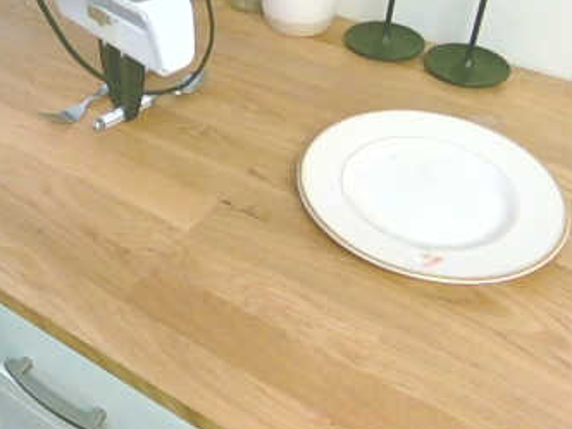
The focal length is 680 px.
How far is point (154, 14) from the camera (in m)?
0.602
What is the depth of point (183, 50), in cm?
63.5
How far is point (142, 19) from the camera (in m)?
0.632
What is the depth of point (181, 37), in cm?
62.7
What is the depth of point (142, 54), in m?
0.653
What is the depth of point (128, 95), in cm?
72.9
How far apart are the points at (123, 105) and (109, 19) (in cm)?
10.8
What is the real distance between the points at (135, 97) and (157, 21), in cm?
14.9
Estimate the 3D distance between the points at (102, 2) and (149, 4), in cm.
9.1
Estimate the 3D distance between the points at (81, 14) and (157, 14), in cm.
14.1
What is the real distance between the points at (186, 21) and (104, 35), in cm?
11.1
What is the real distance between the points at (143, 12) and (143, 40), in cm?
3.9
